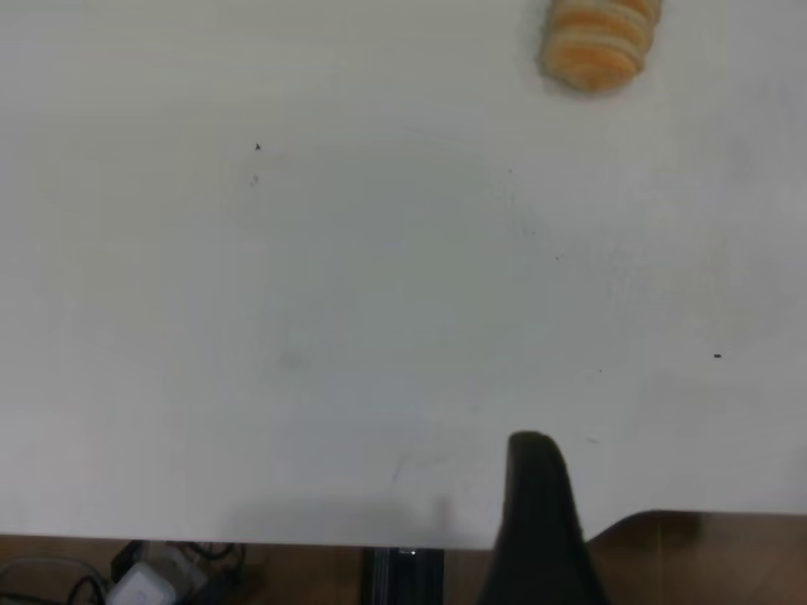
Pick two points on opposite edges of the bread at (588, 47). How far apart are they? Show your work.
True size ≈ 6.6 cm
Opposite edges: (540, 47), (651, 47)
Apparent size = 651 - 540 = 111 px
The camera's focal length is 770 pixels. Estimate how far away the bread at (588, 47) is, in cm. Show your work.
Depth = focal length × true size / apparent size = 770 × 6.6 / 111 = 45.8 cm
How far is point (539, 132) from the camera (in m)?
0.482
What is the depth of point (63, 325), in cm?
44.3
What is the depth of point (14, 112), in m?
0.472
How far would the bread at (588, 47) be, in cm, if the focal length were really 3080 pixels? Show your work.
Depth = focal length × true size / apparent size = 3080 × 6.6 / 111 = 183.1 cm
